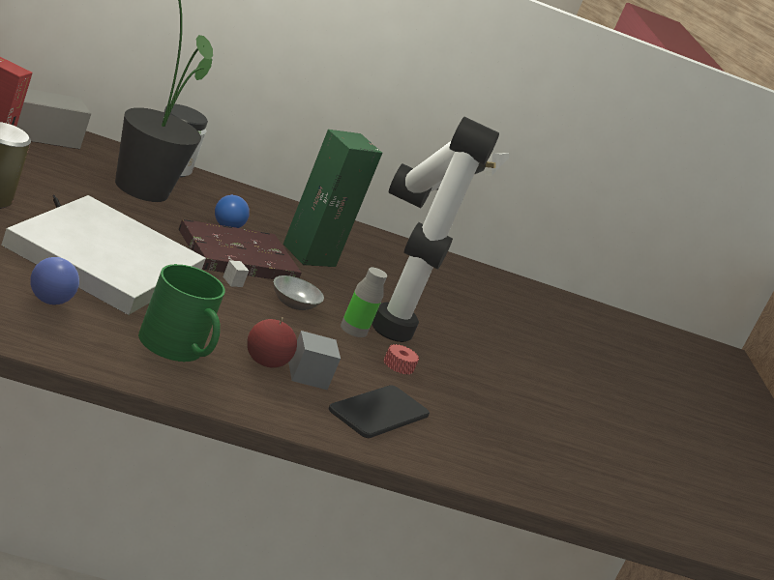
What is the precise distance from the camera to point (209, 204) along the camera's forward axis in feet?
8.077

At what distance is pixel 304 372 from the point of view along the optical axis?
2.020 metres

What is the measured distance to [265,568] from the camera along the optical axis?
3.015m

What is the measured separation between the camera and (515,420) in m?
2.179

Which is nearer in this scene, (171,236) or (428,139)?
(171,236)

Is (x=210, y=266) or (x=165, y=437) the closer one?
(x=210, y=266)

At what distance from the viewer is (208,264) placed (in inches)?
87.72

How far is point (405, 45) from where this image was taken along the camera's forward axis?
8.361ft

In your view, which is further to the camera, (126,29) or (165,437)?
(165,437)

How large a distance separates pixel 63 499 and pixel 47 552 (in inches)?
5.29

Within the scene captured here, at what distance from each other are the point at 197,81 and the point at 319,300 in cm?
54.1

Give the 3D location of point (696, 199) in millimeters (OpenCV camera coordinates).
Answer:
(576, -168, 2714)

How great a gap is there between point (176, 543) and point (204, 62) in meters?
1.089

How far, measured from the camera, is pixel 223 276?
223.1 cm

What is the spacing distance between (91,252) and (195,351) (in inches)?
9.83

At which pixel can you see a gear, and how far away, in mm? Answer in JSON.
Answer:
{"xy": [401, 359], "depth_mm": 2164}

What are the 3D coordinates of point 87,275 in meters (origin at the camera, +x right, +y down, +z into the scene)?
(-0.414, -0.021, 2.016)

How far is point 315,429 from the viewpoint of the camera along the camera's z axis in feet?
6.331
